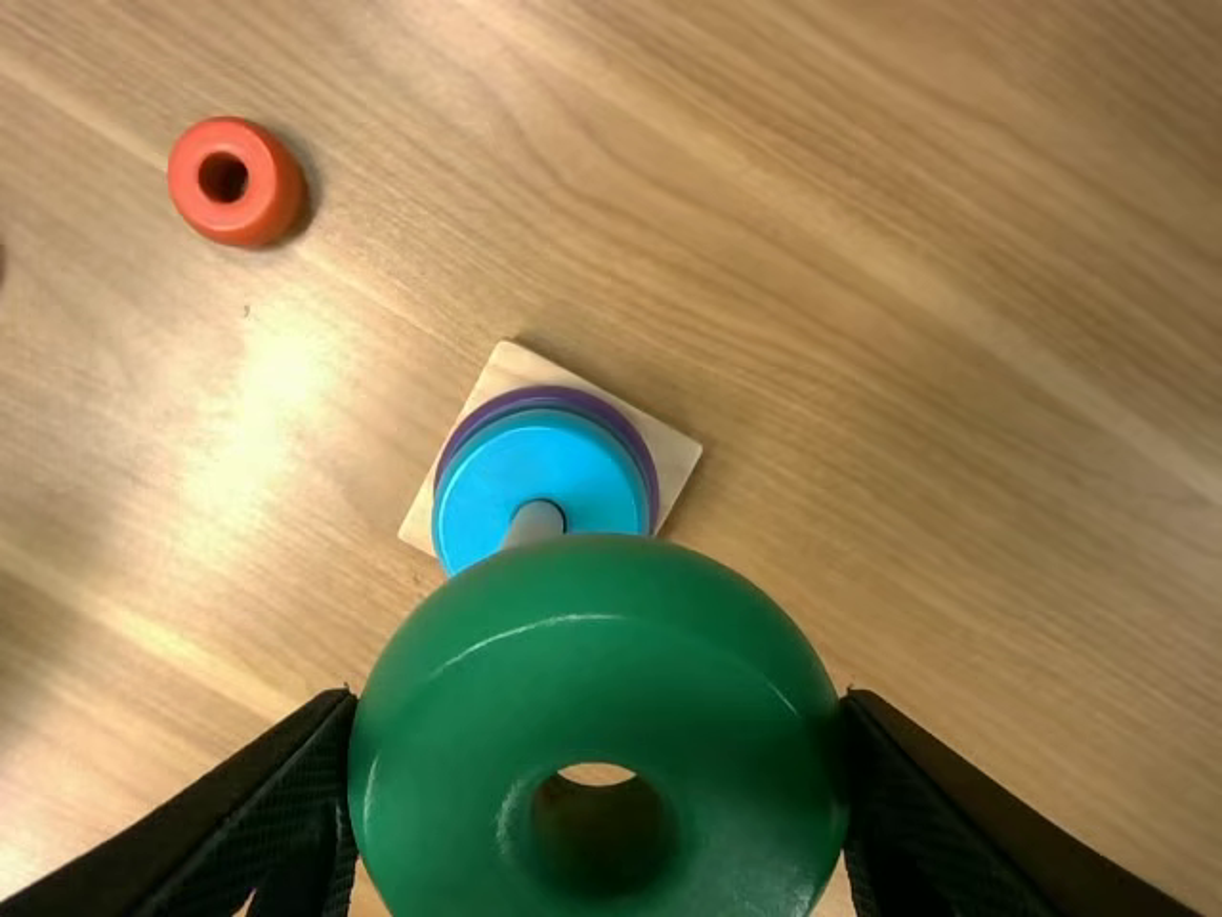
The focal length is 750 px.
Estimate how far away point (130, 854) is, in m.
0.057
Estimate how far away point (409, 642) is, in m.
0.084
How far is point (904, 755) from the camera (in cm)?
7.4
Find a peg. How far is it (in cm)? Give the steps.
Pixel: (537, 522)
Opposite edges: (510, 526), (562, 516)
Apparent span = sqrt((562 - 510)^2 + (526 - 516)^2) = 53 px
Real span ≈ 1.5 cm
Depth = focal length * real span / apparent span = 750 * 1.5 / 53 = 21.2 cm
